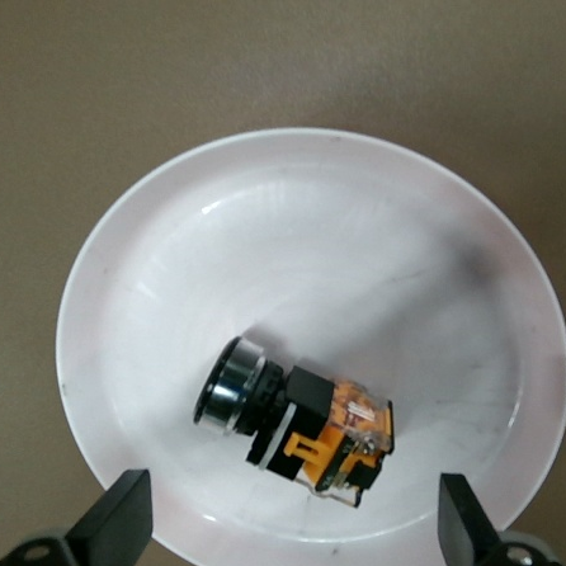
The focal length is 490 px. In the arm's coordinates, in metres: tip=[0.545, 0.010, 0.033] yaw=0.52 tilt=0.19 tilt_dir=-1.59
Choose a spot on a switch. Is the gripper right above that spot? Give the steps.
Switch: at (303, 425)
Where the gripper would land: (301, 476)
Offset right in the image ≈ 0.002 m
Offset up in the image ≈ 0.020 m
Image right, in the arm's axes = (cos(yaw), sin(yaw)) = (cos(0.52), sin(0.52)) = (0.868, 0.497)
Image up, in the arm's axes = (-sin(yaw), cos(yaw)) = (-0.497, 0.868)
Move = offset right · image right + offset up · image up = 0.002 · (0.868, 0.497) + 0.020 · (-0.497, 0.868) = (-0.008, 0.018) m
Target = tip + move = (0.545, 0.010) + (-0.008, 0.018) = (0.537, 0.028) m
Length of the move = √((-0.008)² + 0.018²) = 0.01970 m
Lined up (within 0.02 m)? 0.01970 < 0.02, so yes
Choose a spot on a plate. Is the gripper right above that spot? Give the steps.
Plate: at (430, 254)
Where the gripper would land: (301, 476)
Offset right in the image ≈ 0.043 m
Offset up in the image ≈ 0.072 m
Image right, in the arm's axes = (cos(yaw), sin(yaw)) = (cos(0.52), sin(0.52)) = (0.868, 0.497)
Image up, in the arm's axes = (-sin(yaw), cos(yaw)) = (-0.497, 0.868)
Move = offset right · image right + offset up · image up = 0.043 · (0.868, 0.497) + 0.072 · (-0.497, 0.868) = (0.002, 0.084) m
Target = tip + move = (0.545, 0.010) + (0.002, 0.084) = (0.547, 0.094) m
Length of the move = √(0.002² + 0.084²) = 0.084 m
Lined up (within 0.02 m)? 0.084 ≥ 0.02, so no
